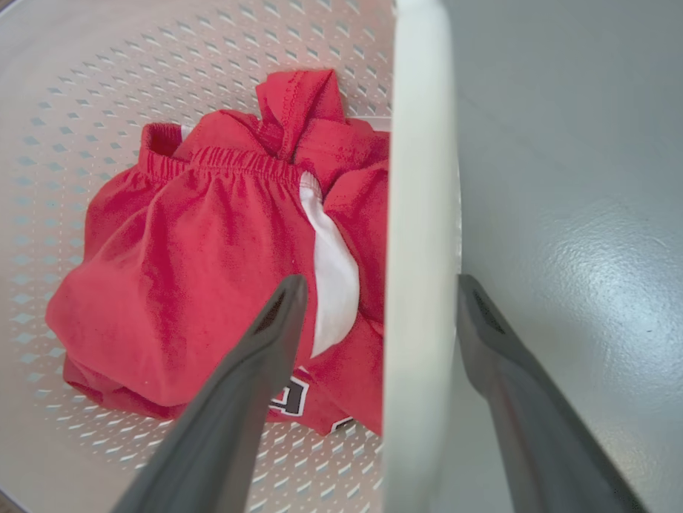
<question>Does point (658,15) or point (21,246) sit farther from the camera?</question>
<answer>That would be point (21,246).</answer>
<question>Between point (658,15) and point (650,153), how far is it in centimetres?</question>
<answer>~6.6 cm</answer>
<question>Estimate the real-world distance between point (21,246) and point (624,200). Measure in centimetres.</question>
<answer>Looks like 32.5 cm.</answer>
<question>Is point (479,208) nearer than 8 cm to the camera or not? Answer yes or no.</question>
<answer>no</answer>
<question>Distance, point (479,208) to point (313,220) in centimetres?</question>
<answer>My estimate is 8.7 cm.</answer>
